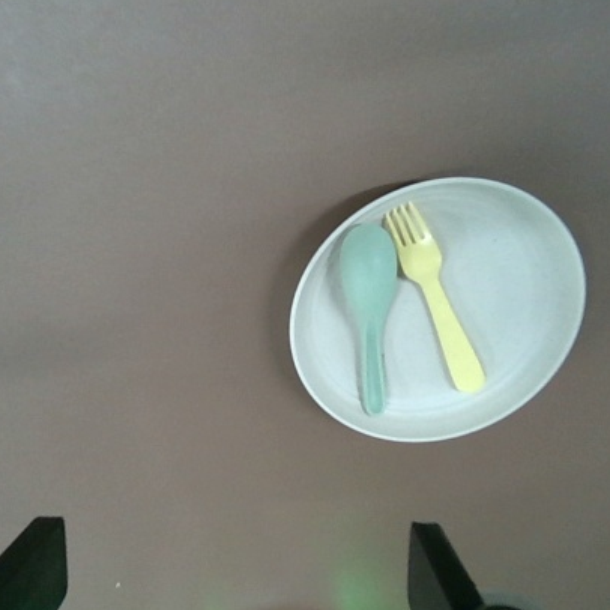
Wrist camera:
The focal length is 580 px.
To set a cup down right next to the fork near <418, 253>, which side of the image should it go on, right or left? Format: JSON
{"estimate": "right"}

Nudging the fork near <418, 253> so it sits further from the image's vertical centre line means moving it which way, left or right? Format: JSON
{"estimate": "right"}

